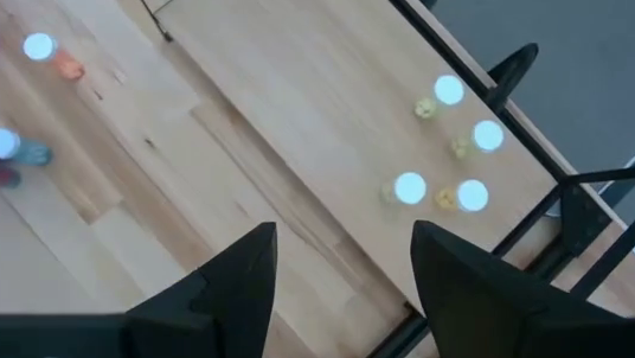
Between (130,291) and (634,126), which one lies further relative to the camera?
(634,126)

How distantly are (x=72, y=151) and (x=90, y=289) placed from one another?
0.146 meters

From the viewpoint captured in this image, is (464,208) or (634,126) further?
(634,126)

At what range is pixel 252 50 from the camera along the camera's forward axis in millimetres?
384

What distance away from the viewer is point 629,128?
139.0 cm

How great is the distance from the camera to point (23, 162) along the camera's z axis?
36.0 centimetres

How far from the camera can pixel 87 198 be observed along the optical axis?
39.5 centimetres

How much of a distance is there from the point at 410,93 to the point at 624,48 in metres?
1.524

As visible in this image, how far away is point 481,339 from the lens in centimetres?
7.1

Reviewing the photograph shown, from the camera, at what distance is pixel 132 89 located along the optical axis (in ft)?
1.354

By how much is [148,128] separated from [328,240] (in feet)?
0.750

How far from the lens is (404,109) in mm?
391

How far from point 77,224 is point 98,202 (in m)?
0.031

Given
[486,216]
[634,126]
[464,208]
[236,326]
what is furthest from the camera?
[634,126]

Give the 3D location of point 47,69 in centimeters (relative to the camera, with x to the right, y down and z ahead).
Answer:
(-29.4, -12.0, 40.6)

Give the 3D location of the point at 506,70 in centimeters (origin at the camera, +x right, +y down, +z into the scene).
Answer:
(21.3, -12.3, 43.5)

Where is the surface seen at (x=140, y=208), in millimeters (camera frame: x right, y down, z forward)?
(-187, 30, 400)

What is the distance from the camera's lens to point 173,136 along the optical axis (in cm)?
41.1

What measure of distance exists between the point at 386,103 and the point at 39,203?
373 millimetres

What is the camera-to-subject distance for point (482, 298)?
0.070 metres

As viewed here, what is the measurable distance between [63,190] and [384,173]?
1.093 feet

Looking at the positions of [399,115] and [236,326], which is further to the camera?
[399,115]

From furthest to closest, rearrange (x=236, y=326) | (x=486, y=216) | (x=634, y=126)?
(x=634, y=126), (x=486, y=216), (x=236, y=326)
